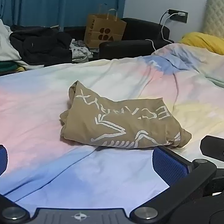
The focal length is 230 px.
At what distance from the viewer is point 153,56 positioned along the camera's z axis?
48.09 inches

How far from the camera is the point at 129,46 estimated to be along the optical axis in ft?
4.815

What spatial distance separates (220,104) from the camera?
798mm

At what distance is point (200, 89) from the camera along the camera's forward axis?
89.6cm

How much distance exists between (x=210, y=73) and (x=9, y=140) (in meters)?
0.964

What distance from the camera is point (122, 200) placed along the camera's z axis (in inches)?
15.04

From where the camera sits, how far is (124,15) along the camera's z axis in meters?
2.166

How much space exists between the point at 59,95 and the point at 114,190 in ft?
1.224

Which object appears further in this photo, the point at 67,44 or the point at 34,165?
the point at 67,44

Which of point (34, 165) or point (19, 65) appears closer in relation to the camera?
point (34, 165)

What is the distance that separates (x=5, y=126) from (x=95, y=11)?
1780 millimetres

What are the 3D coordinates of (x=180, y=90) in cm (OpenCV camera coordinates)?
(27.4, -8.1, 86.7)

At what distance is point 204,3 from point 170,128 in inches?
57.21

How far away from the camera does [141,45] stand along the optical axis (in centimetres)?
154.1

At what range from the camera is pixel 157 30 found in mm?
1826

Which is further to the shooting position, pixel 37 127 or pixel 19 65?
pixel 19 65

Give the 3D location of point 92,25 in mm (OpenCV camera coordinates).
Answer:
(-150, -709, 1775)
